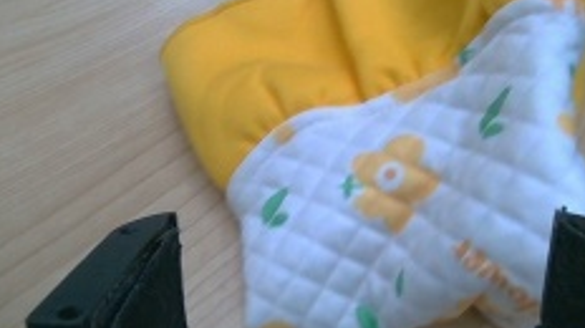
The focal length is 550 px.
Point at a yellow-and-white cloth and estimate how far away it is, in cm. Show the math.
Position in the image: (379, 114)
Edge pixels: (185, 128), (573, 128)
Apparent size = 573 − 185 = 388 px
Real size ≈ 13.1 cm
Depth = focal length × real size ÷ apparent size = 550 × 13.1 ÷ 388 = 18.6 cm
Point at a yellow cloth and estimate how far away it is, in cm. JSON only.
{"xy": [308, 46], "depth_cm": 21.2}
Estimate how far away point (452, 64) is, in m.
0.178
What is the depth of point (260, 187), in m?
0.188
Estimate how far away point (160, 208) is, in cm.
20.6
